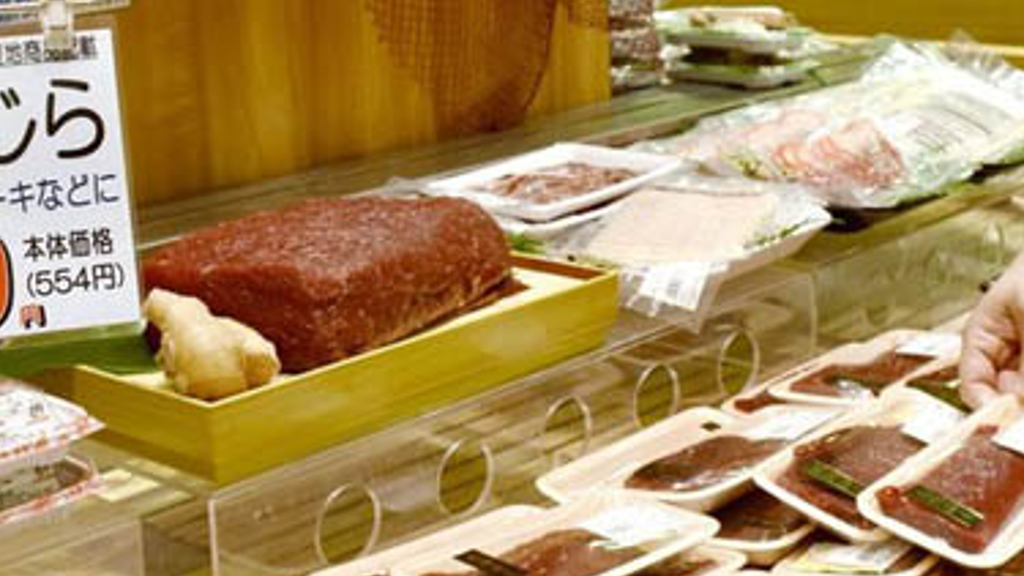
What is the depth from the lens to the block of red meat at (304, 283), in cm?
180.1
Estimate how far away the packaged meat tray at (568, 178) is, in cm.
236.3
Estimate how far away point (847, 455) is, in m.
1.740
